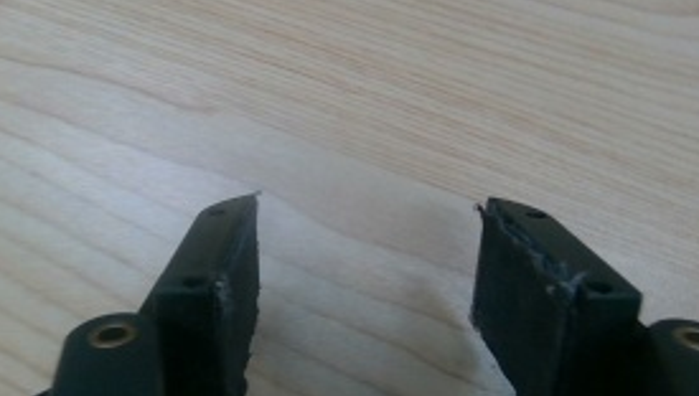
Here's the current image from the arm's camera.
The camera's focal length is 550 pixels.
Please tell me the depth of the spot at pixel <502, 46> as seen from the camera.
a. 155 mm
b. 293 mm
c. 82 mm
a.

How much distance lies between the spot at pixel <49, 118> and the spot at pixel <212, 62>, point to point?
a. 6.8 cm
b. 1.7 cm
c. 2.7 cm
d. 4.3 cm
d.

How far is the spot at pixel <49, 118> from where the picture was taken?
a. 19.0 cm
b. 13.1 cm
b.

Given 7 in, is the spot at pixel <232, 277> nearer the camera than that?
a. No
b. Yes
b.

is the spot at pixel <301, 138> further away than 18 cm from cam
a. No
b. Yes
a.

